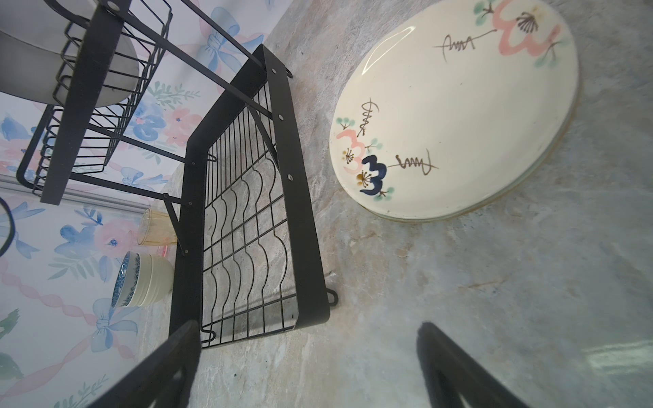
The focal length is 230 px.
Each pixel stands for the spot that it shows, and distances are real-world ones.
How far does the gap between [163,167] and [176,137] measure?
0.14m

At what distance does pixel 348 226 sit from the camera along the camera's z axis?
0.892 feet

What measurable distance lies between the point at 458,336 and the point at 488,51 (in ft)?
0.73

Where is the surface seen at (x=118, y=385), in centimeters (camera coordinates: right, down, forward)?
(-5.3, 4.7, 6.3)

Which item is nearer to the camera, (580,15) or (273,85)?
(580,15)

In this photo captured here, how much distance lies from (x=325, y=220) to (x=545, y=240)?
199 mm

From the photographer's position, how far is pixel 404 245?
22.4cm

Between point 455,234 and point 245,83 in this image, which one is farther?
point 245,83

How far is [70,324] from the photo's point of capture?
64.2 cm

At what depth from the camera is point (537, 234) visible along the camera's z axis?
164 millimetres

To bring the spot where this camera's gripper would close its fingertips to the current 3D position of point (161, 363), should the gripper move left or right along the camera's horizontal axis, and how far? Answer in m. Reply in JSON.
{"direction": "left", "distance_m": 0.045}

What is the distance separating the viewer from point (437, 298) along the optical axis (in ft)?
0.64

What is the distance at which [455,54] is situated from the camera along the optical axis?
8.35 inches

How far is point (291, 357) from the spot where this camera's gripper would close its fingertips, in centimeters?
23.1

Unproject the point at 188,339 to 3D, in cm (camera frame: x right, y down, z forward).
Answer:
(-4.4, 4.7, 8.5)

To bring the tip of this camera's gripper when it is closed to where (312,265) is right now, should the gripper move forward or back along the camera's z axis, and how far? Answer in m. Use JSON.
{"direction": "forward", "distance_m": 0.148}

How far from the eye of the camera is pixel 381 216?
0.713ft

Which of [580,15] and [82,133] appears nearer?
[580,15]

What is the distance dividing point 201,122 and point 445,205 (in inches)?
19.03

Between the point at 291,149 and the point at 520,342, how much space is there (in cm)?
27.5

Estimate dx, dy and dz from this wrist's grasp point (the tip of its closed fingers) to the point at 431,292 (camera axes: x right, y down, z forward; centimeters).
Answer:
(10.8, 2.2, 10.6)

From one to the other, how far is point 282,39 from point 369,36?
235 millimetres

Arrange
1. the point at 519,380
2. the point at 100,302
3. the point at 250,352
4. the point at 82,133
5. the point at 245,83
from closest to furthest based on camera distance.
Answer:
1. the point at 519,380
2. the point at 82,133
3. the point at 250,352
4. the point at 245,83
5. the point at 100,302

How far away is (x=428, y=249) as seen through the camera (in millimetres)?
209

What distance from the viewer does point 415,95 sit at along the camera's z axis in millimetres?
233

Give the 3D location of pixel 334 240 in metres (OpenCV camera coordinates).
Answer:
(0.031, 0.042, 0.281)

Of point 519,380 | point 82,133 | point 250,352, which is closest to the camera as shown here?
point 519,380
